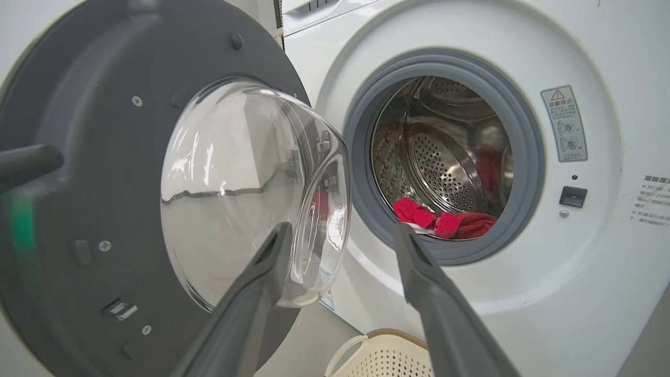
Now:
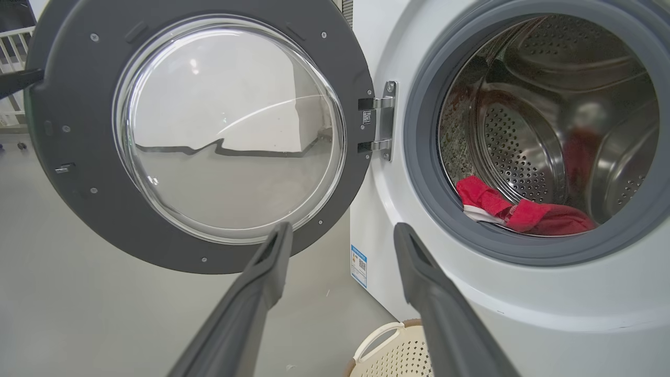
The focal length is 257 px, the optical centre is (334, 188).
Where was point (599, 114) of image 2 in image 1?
[498, 135]
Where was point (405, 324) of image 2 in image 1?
[368, 336]
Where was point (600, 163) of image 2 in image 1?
[505, 174]
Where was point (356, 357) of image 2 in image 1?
[327, 374]
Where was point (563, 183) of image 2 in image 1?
[482, 193]
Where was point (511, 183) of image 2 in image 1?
[444, 197]
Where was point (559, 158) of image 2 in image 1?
[475, 173]
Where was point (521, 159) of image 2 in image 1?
[448, 176]
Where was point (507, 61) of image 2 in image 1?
[422, 99]
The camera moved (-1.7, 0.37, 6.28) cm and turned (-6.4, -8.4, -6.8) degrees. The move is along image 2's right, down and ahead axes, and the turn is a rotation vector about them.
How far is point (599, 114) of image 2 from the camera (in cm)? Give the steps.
In image 1: (498, 135)
Lens distortion: too large to triangulate
Depth by eye ≈ 46.5 cm
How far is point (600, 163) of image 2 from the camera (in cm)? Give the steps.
In image 1: (505, 174)
Lens distortion: too large to triangulate
Depth by eye ≈ 48.1 cm
